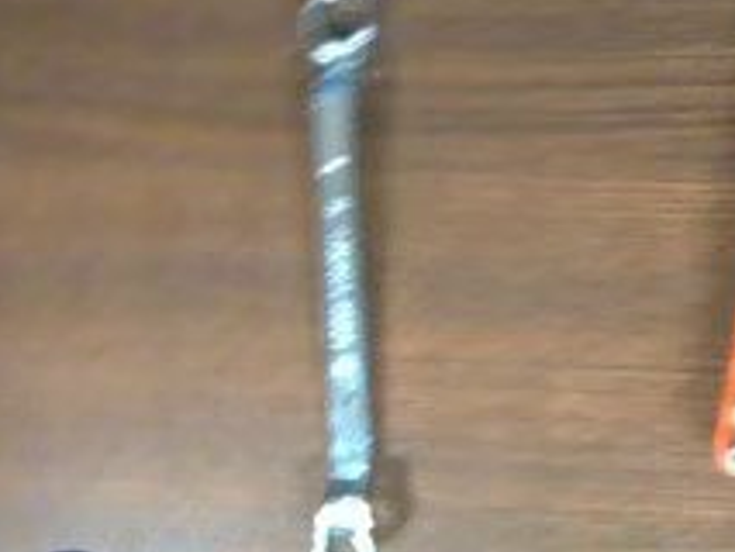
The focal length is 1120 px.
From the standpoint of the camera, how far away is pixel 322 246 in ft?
1.089

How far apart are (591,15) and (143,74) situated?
5.23 inches

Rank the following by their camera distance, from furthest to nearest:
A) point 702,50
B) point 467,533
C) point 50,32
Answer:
point 50,32 → point 467,533 → point 702,50

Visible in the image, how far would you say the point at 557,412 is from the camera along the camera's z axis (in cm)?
32.0

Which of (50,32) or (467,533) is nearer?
(467,533)

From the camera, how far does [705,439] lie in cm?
30.8

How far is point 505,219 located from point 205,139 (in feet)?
0.300

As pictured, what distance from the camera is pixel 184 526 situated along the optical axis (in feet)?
1.158

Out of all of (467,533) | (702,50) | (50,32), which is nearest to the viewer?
(702,50)

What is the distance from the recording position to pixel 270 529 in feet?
1.134

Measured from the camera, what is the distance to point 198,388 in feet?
1.150

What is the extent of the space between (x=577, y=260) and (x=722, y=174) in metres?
0.048

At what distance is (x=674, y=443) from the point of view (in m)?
0.311

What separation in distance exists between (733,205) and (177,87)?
166 millimetres

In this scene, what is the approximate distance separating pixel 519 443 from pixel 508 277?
0.156ft

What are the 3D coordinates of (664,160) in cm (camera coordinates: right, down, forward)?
(8.3, -3.2, 30.9)

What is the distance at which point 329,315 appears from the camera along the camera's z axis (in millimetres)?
330

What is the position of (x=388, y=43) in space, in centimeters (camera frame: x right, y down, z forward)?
(0.7, -6.7, 33.1)

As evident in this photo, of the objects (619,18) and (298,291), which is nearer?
(619,18)

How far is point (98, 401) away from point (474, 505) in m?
0.115

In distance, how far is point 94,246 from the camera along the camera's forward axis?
358 mm

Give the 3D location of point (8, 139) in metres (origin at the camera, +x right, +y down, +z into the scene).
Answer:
(-0.102, -0.041, 0.365)
